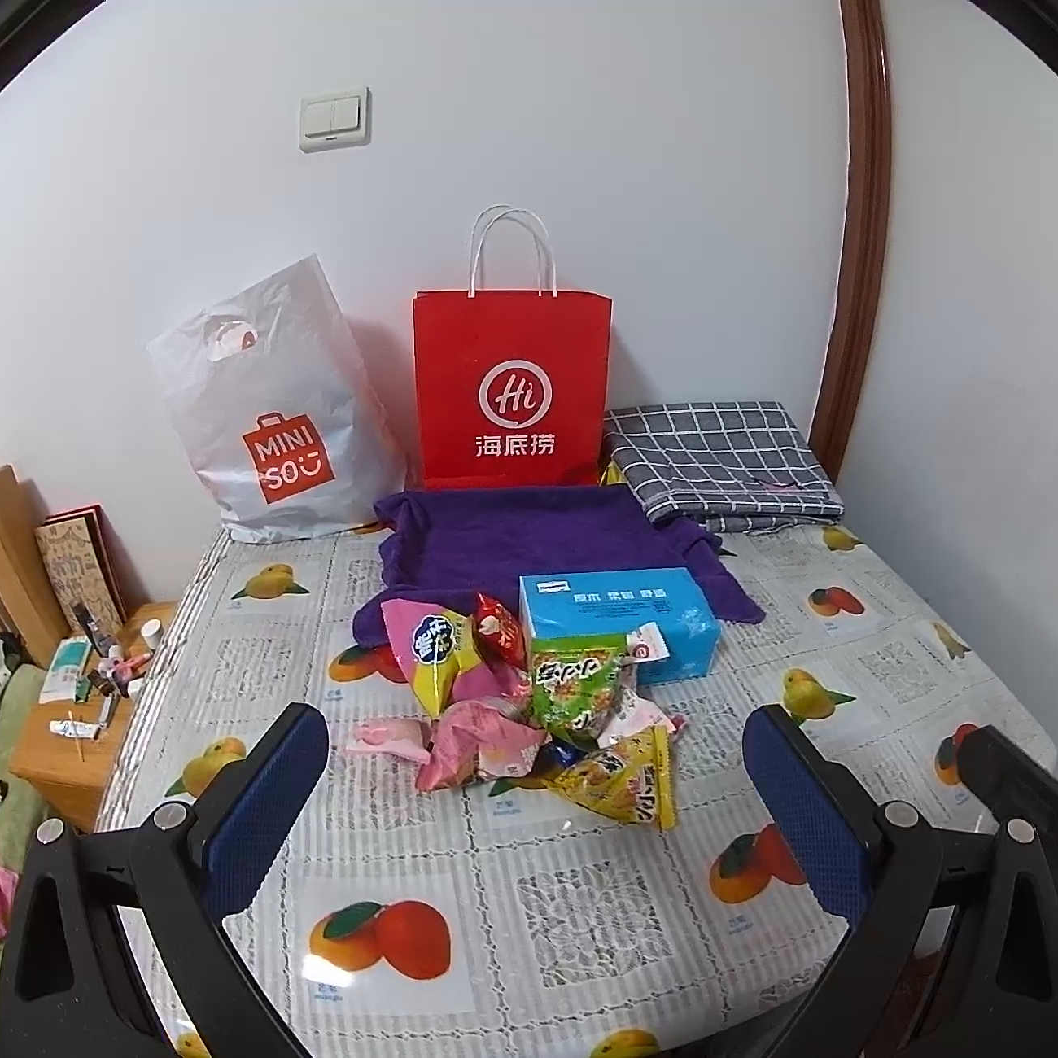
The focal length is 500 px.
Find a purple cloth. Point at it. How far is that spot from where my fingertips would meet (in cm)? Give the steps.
Where the fingertips would meet: at (534, 694), depth ~ 13.1 cm
Purple cloth: at (456, 545), depth ~ 55.8 cm
Ahead = object depth - fingertip depth = 55.8 - 13.1 = 42.7 cm
Right of the fingertips ~ -8.8 cm
Down from the fingertips ~ -5.6 cm
Distance = sqrt(ahead**2 + right**2 + down**2) = sqrt(42.7**2 + (-8.8)**2 + (-5.6)**2) = 44.0 cm
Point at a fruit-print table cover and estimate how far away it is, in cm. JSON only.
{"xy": [601, 938], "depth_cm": 22.7}
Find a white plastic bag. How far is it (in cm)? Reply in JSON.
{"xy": [276, 413], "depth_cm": 46.4}
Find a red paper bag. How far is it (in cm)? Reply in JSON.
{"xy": [511, 369], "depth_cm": 53.5}
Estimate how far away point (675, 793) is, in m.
0.309
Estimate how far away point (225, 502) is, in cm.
52.3
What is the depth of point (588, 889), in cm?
25.5
